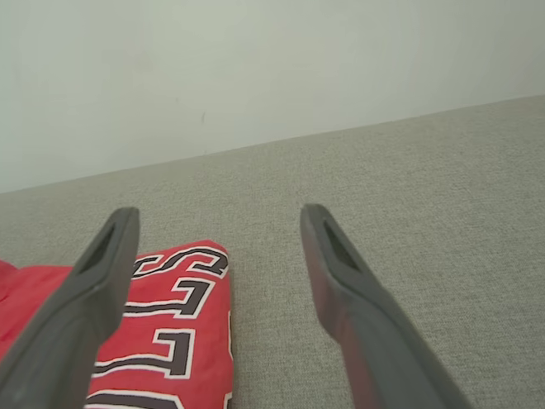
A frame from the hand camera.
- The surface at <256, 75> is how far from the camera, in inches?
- about 23.3 in
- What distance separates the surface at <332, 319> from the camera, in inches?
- about 3.4 in
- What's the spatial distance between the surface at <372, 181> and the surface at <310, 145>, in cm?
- about 10.9 cm
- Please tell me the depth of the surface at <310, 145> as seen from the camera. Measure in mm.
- about 431 mm
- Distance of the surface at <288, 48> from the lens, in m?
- about 0.575 m
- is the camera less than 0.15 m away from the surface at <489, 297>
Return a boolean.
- false
